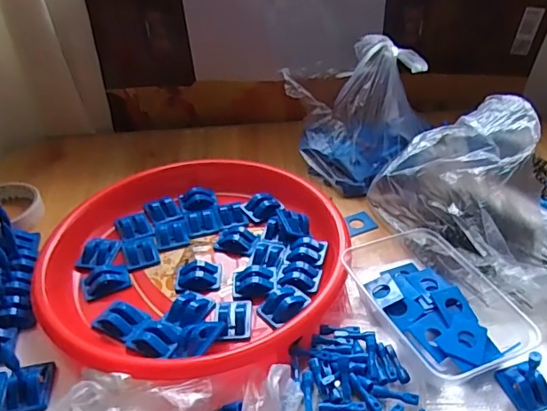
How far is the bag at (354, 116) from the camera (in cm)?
62.4
